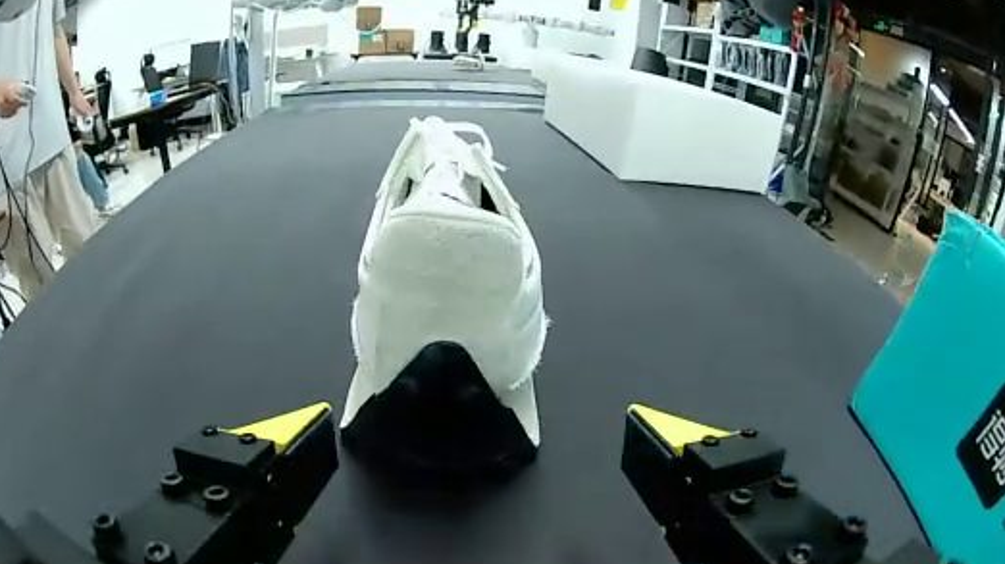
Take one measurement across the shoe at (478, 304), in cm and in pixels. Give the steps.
True span ≈ 6.7 cm
Endpoints: (357, 292), (545, 312)
Apparent span = √((545 − 357)² + (312 − 292)²) = 189 px
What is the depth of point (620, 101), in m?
0.496
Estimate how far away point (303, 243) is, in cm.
32.3
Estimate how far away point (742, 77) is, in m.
2.789
